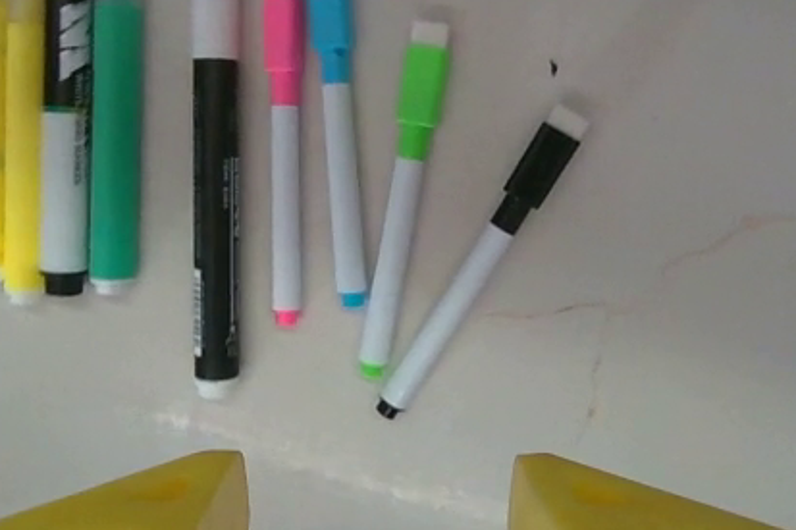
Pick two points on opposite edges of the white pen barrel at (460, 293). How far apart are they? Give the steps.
Physical size ≈ 6.7 cm
Endpoints: (391, 403), (501, 231)
Size in pixels = √((501 − 391)² + (403 − 231)²) = 204 px
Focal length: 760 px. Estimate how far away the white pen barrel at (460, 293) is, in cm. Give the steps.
Depth = focal length × physical size / size in pixels = 760 × 6.7 / 204 = 25.0 cm
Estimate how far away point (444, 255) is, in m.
0.25
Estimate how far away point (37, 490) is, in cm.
28.9
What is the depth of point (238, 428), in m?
0.27
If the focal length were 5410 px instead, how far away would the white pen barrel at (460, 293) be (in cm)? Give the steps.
Depth = focal length × physical size / size in pixels = 5410 × 6.7 / 204 = 177.7 cm
